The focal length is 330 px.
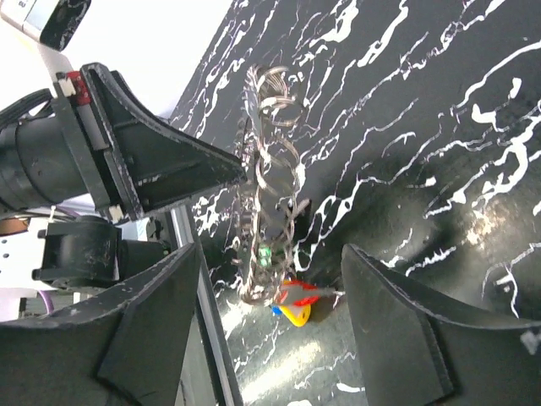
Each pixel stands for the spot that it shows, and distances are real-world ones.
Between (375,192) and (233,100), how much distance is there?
0.250 meters

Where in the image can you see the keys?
(294, 300)

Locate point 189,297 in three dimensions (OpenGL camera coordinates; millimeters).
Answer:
(-32, -34, -126)

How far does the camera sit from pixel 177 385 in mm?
111

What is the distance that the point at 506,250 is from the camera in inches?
6.91

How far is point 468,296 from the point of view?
0.608ft

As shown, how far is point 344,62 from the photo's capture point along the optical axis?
0.287 metres

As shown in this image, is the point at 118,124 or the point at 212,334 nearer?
the point at 118,124

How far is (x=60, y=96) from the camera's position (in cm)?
19.1

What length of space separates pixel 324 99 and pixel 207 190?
5.46 inches

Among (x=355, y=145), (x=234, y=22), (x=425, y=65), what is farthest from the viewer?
(x=234, y=22)

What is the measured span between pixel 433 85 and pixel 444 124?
0.100ft

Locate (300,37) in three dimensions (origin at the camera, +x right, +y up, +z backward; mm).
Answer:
(27, 173, -338)

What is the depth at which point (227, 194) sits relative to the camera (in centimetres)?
39.3

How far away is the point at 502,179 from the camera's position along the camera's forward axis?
0.183 m

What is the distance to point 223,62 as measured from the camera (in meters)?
0.458

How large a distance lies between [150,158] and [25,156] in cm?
7.3

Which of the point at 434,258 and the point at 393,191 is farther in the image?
the point at 393,191
